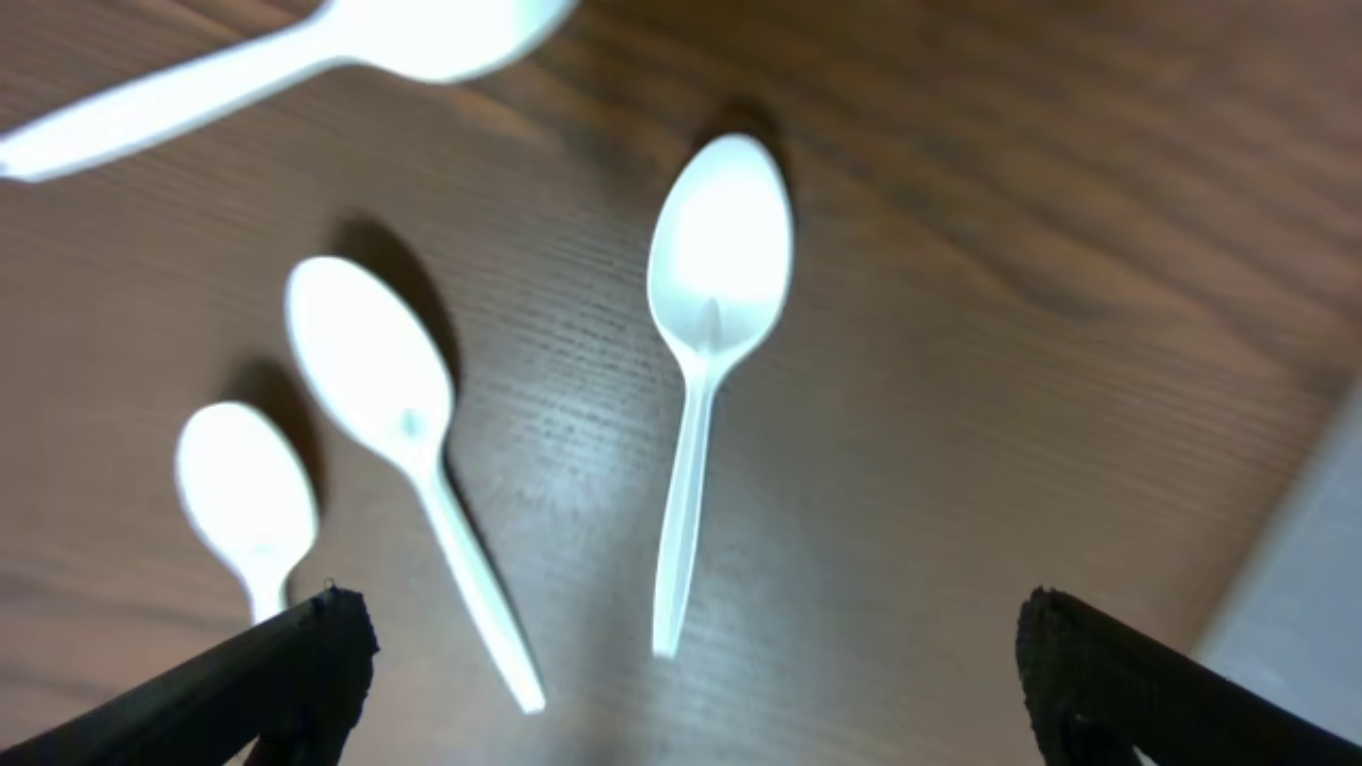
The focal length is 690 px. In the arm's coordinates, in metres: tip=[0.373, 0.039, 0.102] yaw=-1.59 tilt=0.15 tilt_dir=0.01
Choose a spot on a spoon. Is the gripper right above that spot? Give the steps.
Spoon: at (247, 501)
Spot straight below the gripper: (685, 382)
Error right in the picture ≈ -0.134 m
Error up in the picture ≈ -0.039 m
Picture right, in the arm's axes = (cos(yaw), sin(yaw)) = (cos(-1.59), sin(-1.59)) = (-0.019, -1.000)
Picture up, in the arm's axes = (-sin(yaw), cos(yaw)) = (1.000, -0.019)
Move = error right * picture right + error up * picture up = -0.134 * (-0.019, -1.000) + (-0.039) * (1.000, -0.019) = (-0.036, 0.135) m
Target = tip + move = (0.373, 0.039) + (-0.036, 0.135) = (0.337, 0.174) m
Length of the move = sqrt((-0.036)^2 + 0.135^2) = 0.140 m
Lined up (within 0.02 m)? 0.140 >= 0.02, so no
